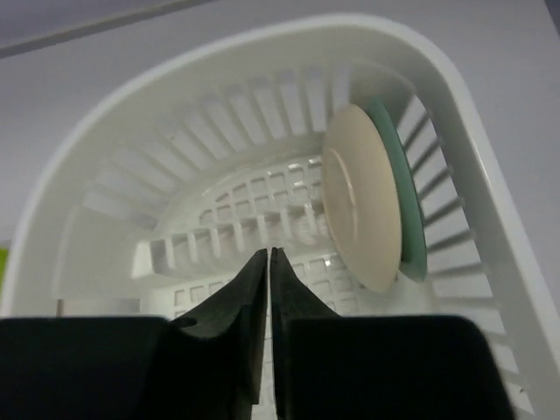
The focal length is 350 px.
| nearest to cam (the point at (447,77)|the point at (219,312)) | point at (219,312) |
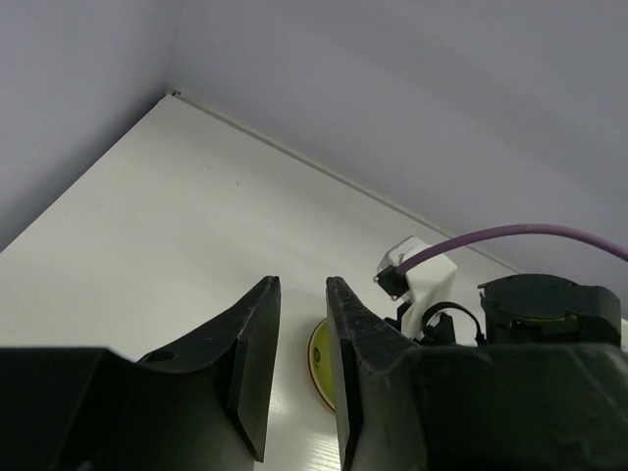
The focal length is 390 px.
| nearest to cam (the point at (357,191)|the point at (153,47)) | point at (153,47) |
